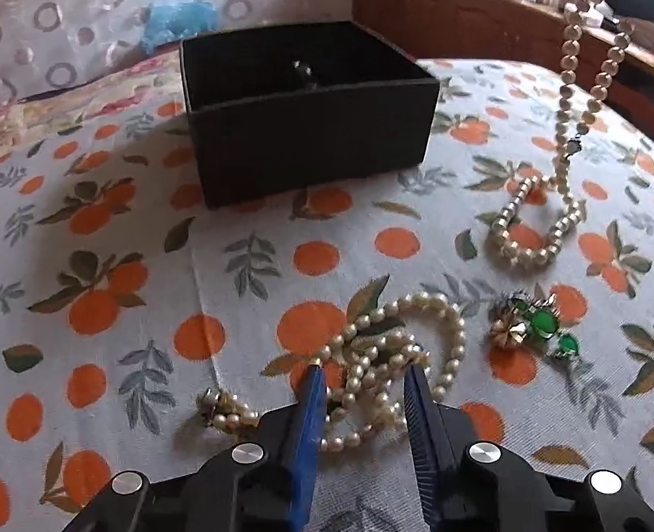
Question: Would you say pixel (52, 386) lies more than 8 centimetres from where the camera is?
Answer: yes

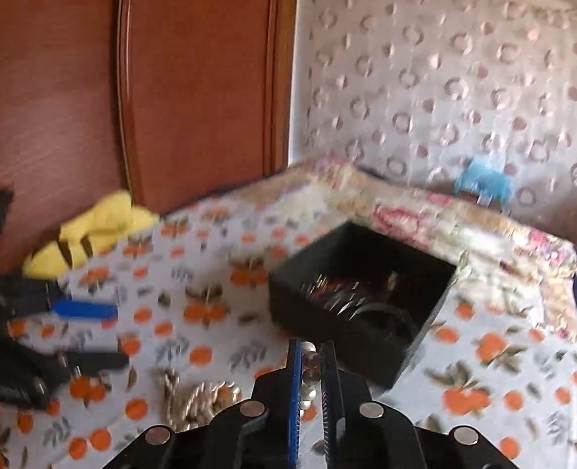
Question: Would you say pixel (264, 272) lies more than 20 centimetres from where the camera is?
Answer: yes

